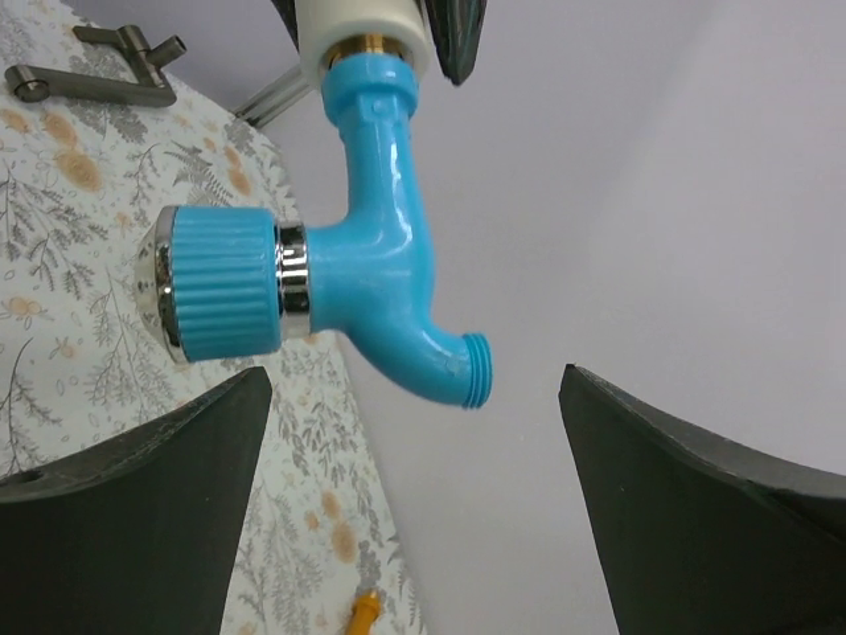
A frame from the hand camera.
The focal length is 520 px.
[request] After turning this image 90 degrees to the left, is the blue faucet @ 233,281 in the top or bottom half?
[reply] bottom
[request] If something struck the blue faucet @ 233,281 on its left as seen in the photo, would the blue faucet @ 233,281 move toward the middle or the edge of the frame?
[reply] the middle
